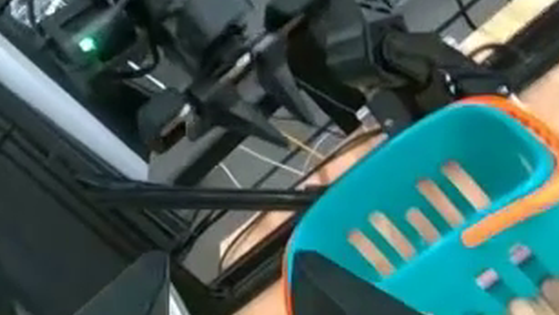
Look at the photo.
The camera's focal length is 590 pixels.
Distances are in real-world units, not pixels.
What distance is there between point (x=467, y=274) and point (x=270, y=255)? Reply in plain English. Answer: The real-world distance between point (x=467, y=274) and point (x=270, y=255) is approximately 35cm.
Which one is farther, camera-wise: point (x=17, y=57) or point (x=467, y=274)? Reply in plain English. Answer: Of the pair point (x=17, y=57) and point (x=467, y=274), the one farther out is point (x=17, y=57).
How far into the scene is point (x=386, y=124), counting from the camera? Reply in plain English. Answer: Point (x=386, y=124) lies at roughly 70cm from the camera.
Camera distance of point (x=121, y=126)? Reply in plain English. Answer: The distance between the lens and point (x=121, y=126) is 367cm.
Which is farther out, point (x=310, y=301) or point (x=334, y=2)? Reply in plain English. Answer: Depth comparison of point (x=310, y=301) and point (x=334, y=2): the farther is point (x=334, y=2).
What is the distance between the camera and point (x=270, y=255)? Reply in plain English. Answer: The depth of point (x=270, y=255) is 75cm.
